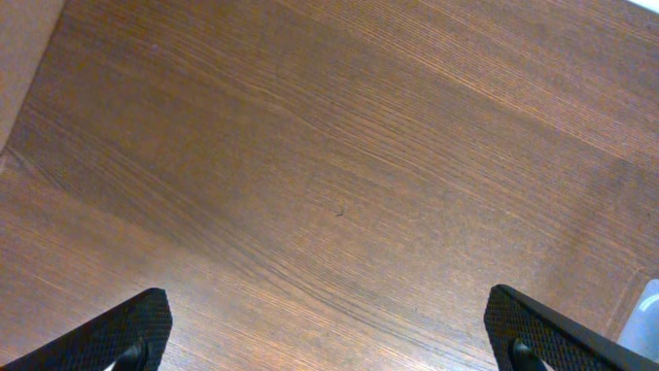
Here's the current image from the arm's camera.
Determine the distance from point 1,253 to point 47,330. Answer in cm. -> 9.6 centimeters
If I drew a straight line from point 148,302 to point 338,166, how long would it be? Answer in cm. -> 27.4 centimeters
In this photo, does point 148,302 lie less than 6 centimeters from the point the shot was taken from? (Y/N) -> N
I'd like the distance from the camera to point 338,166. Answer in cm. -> 34.9 centimeters
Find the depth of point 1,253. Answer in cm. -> 35.2 centimeters
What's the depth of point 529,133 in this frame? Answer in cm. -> 34.6 centimeters
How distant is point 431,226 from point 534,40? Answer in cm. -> 22.2 centimeters
